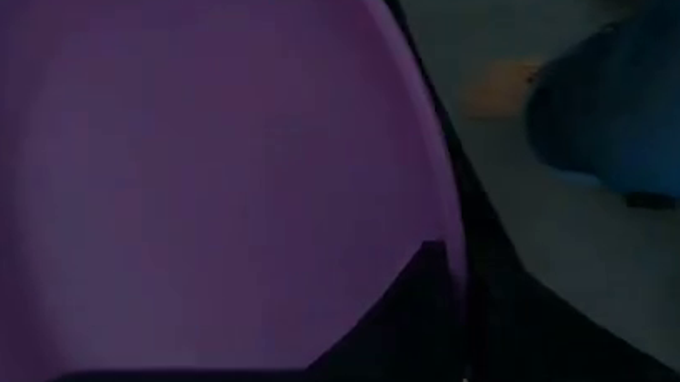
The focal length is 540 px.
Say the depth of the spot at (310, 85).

132 millimeters.

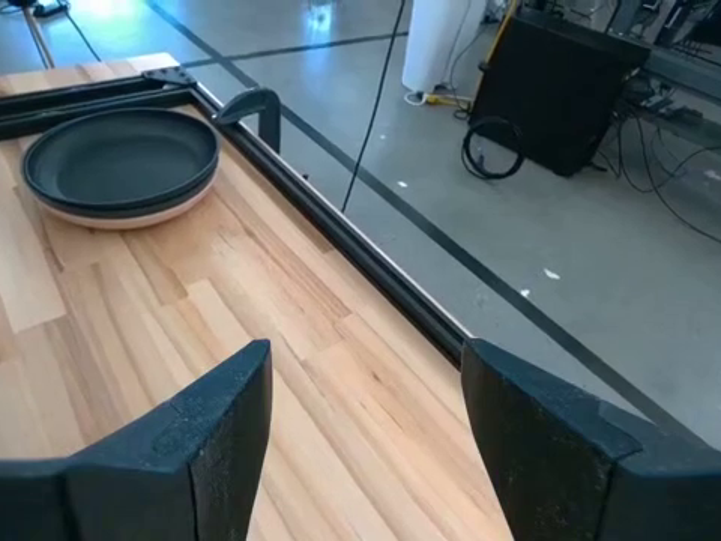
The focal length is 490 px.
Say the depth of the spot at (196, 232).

494 millimeters.

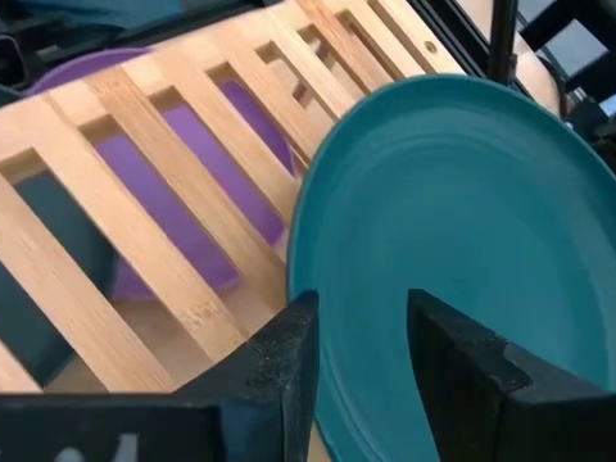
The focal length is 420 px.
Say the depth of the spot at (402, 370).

152 millimeters.

